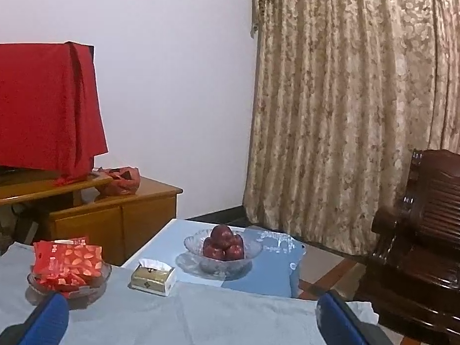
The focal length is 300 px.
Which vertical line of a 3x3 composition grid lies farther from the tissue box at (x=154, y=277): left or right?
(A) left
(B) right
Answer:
(B)
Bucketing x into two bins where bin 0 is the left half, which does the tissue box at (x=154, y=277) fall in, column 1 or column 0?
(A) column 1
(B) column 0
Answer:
(B)
